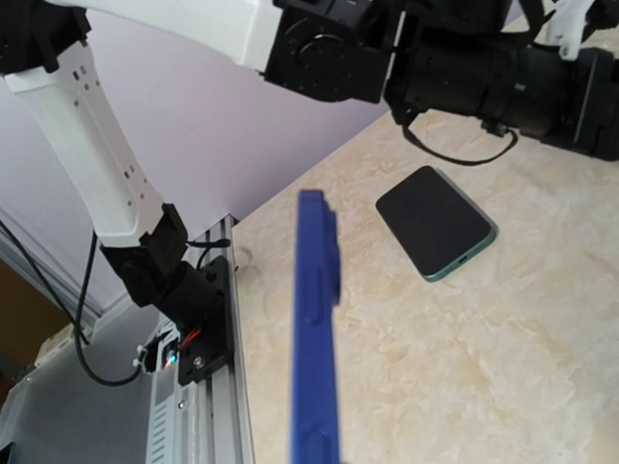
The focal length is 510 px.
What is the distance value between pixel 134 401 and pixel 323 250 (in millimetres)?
525

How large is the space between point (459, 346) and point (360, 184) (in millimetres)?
289

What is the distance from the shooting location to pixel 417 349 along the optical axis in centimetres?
37.0

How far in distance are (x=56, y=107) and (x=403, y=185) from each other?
1.107 feet

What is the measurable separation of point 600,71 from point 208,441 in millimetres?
423

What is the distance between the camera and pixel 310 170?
712 millimetres

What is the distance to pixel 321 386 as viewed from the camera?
0.081m

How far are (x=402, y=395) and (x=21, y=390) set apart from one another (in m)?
0.755

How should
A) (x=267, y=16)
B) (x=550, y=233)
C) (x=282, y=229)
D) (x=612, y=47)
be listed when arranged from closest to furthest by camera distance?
(x=267, y=16) < (x=550, y=233) < (x=612, y=47) < (x=282, y=229)

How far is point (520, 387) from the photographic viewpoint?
11.62 inches

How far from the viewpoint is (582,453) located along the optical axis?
24.2 centimetres

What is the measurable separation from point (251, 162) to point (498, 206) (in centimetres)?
41.6

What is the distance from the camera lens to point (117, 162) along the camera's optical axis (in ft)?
1.423

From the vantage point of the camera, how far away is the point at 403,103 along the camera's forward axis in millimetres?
317

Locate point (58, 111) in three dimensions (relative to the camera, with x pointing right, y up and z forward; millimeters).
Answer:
(-206, 99, 383)

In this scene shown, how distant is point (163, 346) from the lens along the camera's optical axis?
610mm

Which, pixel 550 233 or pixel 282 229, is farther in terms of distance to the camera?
pixel 282 229

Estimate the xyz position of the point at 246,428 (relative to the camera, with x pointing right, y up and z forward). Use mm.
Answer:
(-54, -169, 418)

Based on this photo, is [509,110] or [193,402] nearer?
[509,110]

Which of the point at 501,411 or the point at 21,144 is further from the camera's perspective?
the point at 21,144

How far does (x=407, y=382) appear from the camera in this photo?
1.163 feet

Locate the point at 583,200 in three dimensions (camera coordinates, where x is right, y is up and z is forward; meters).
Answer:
(0.213, 0.025, 0.365)

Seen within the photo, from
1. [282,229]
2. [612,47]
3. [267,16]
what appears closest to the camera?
[267,16]
